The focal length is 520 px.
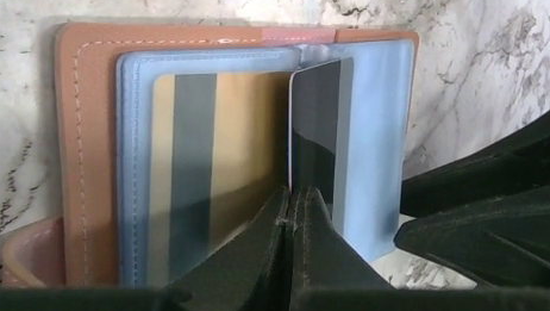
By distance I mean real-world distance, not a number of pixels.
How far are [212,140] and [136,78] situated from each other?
1.17 inches

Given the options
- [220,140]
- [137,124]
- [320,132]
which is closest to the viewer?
[137,124]

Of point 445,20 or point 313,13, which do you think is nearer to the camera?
point 313,13

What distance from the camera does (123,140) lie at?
12.0 cm

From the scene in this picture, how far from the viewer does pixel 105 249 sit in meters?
0.125

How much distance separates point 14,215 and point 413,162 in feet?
0.643

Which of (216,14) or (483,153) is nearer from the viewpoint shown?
(216,14)

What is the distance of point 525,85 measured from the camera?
0.403 m

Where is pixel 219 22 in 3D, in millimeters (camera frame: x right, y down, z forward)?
(-15, -37, 142)

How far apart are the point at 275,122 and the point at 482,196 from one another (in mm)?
123

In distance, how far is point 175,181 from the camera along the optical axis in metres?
0.135

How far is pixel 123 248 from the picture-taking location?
0.128m

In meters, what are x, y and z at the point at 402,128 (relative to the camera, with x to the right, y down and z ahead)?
(0.056, -0.012, 0.222)

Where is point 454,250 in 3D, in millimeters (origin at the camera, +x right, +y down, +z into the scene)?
(74, 39, 210)

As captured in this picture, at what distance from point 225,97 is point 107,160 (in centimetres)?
3.7

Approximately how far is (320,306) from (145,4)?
0.106 meters

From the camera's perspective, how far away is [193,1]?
134mm

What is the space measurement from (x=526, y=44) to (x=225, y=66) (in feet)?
1.051

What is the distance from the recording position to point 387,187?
0.722 ft

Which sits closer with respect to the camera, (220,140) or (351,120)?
(220,140)

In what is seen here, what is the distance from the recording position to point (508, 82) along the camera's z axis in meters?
0.365

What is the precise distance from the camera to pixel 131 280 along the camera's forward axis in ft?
0.430

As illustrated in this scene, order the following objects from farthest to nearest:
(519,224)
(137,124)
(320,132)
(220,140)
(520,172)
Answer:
(520,172) > (519,224) > (320,132) > (220,140) > (137,124)
